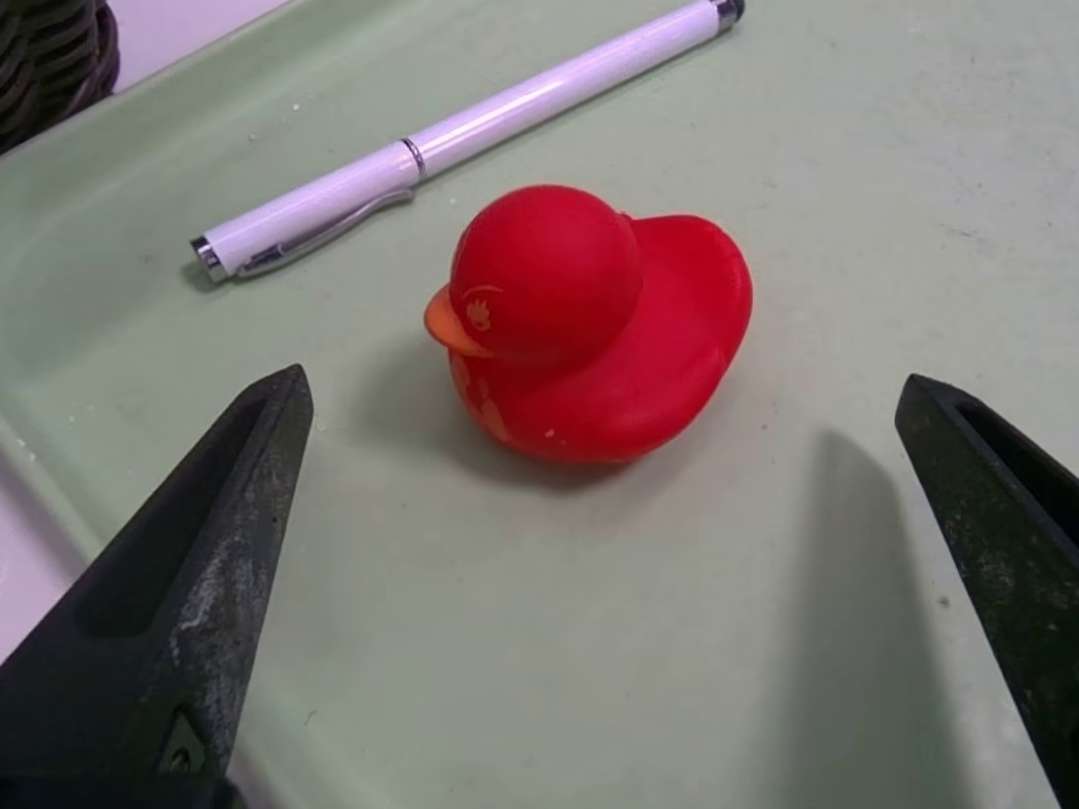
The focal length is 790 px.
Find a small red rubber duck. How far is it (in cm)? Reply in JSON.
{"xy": [588, 315], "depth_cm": 10.9}
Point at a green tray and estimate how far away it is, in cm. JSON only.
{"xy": [654, 648], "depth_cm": 11.9}
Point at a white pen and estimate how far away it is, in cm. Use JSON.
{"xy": [290, 226], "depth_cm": 15.3}
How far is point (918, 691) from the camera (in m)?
0.116
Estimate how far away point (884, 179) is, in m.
0.168
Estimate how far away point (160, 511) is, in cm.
8.8
